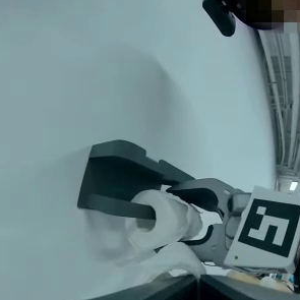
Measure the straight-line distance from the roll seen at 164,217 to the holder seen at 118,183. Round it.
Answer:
0.12 m.
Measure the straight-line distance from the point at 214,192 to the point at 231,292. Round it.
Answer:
0.17 m.
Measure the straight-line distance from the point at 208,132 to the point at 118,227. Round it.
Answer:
0.39 m.
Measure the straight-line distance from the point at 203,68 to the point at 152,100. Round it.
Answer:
0.26 m.
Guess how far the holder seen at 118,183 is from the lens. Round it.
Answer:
0.28 m.
